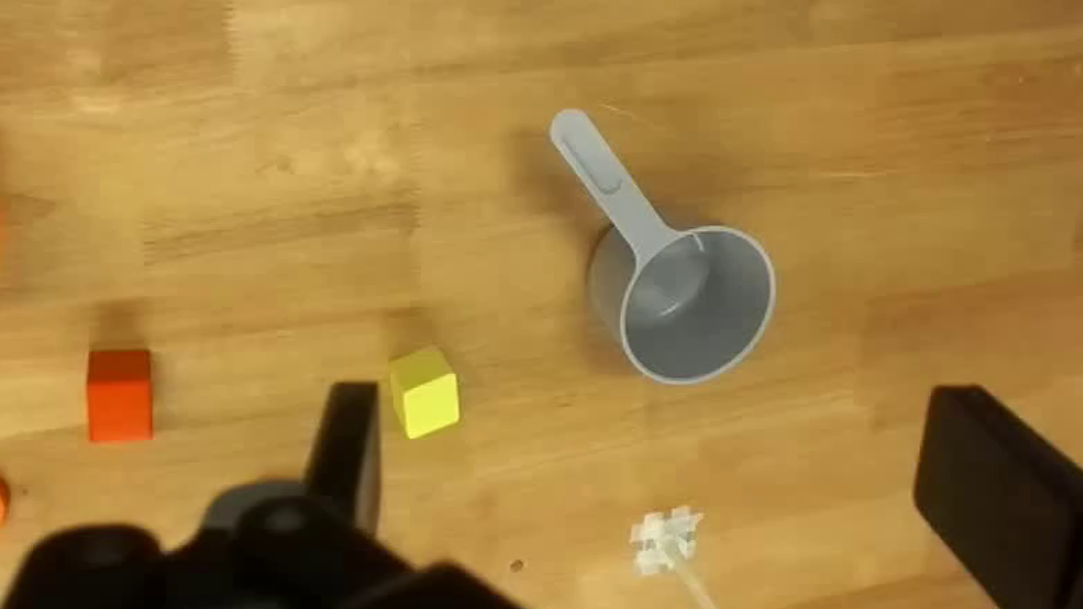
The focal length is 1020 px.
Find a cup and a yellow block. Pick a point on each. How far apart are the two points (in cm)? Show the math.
Cup: pixel (722, 314), depth ≈ 53.4 cm
Yellow block: pixel (428, 397), depth ≈ 50.8 cm
Difference in the image plane ≈ 15.9 cm
Depth difference = 53.4 − 50.8 = 2.6 cm
Distance = √(difference in the image plane² + depth difference²) = √(15.9² + 2.6²) = 16.1 cm
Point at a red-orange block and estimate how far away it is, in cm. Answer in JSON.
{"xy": [119, 397], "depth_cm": 46.3}
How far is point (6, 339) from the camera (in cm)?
47.1
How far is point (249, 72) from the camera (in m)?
0.46
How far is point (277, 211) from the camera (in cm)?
48.5
